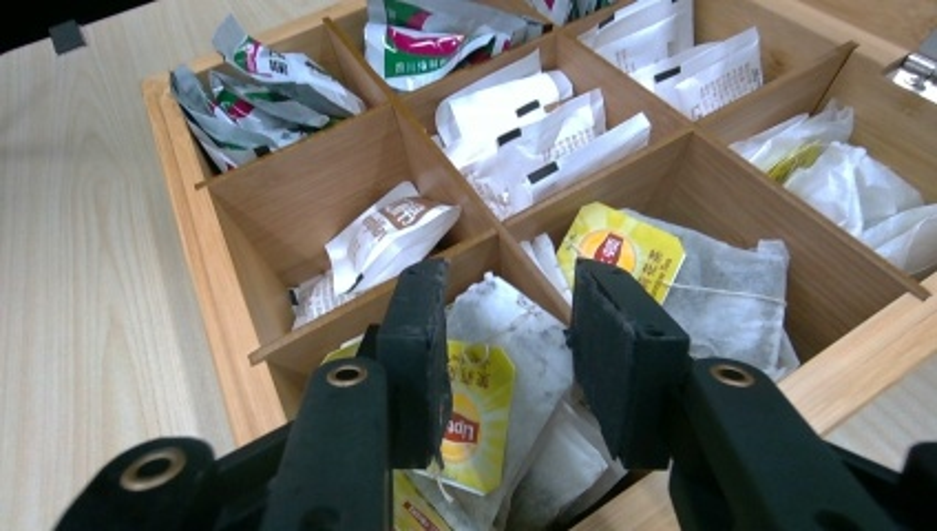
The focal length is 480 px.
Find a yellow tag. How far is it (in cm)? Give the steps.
Location: (611, 237)
Edge pixels: (566, 235), (671, 282)
Span in pixels = √((671 - 566)² + (282 - 235)²) = 115 px
Actual span ≈ 3.2 cm
Distance from the camera = focal length · actual span / span in pixels = 480 · 3.2 / 115 = 13.4 cm
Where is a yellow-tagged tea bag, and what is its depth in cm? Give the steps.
Location: (480, 361)
Edge pixels: (462, 488), (486, 346)
Span in pixels = √((486 - 462)² + (488 - 346)²) = 144 px
Actual span ≈ 3.3 cm
Distance from the camera = focal length · actual span / span in pixels = 480 · 3.3 / 144 = 11.0 cm
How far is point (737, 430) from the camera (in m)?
0.054
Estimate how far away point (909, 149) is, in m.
0.156
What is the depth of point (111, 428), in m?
0.190
